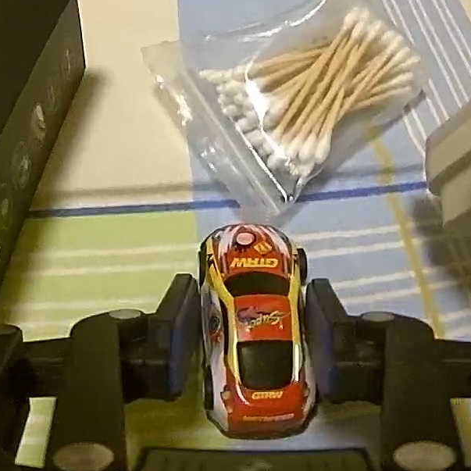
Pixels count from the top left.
depth to the red toy car (meters): 0.122
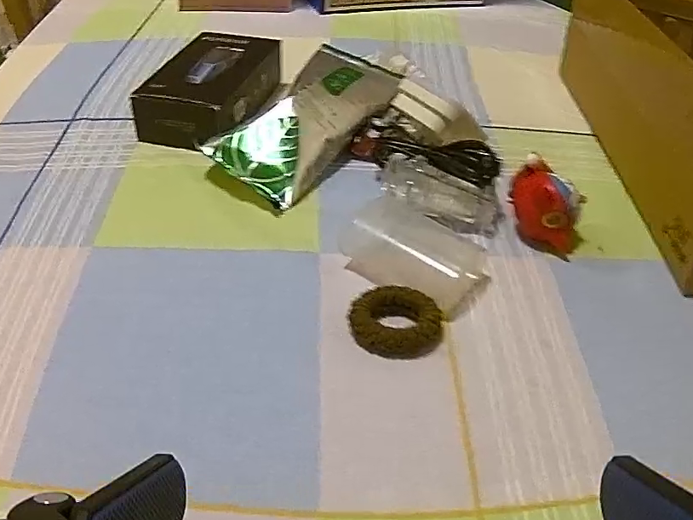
depth to the red toy (meters): 0.390
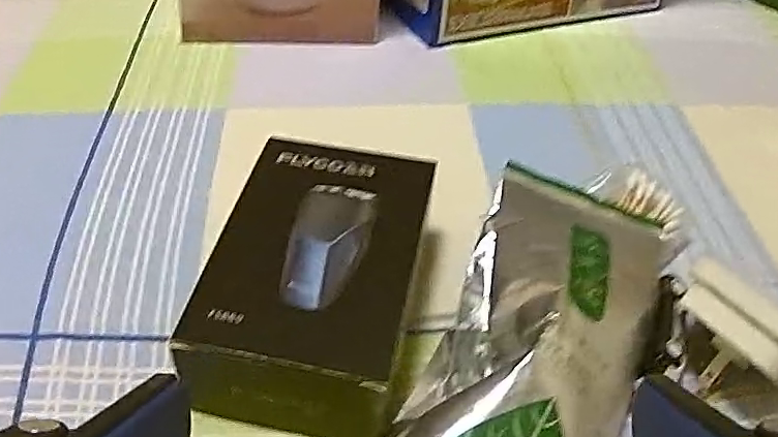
depth to the black product box (meters): 0.269
